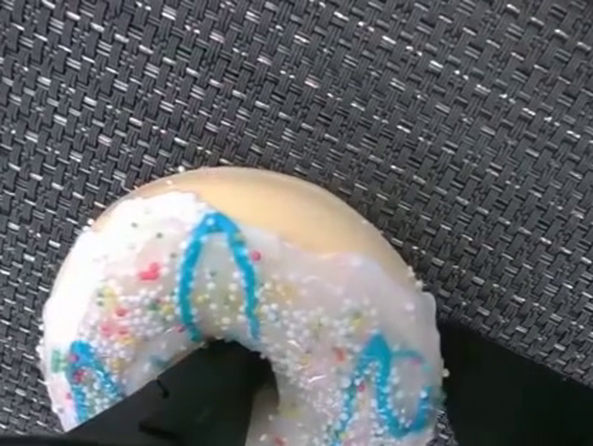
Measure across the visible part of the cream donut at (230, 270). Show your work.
Real size ≈ 7.8 cm
Edge pixels: (72, 250), (435, 424)
Size in the image = √((435 − 72)² + (424 − 250)²) = 403 px
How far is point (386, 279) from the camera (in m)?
0.08
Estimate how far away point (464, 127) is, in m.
0.09
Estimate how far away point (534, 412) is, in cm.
6.8
